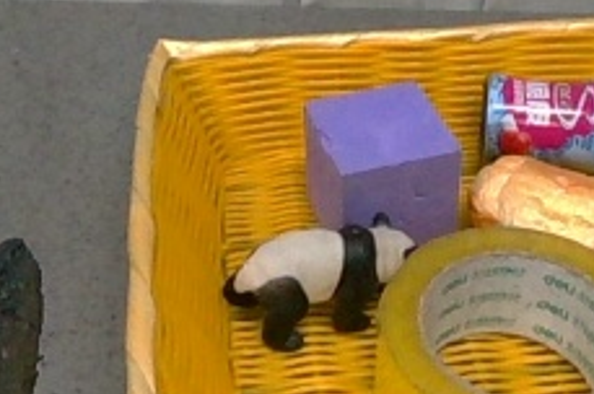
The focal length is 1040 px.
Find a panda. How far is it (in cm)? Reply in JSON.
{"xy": [302, 268], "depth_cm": 43.2}
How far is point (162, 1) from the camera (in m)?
0.701
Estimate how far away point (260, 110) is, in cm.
55.2
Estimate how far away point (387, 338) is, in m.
0.388
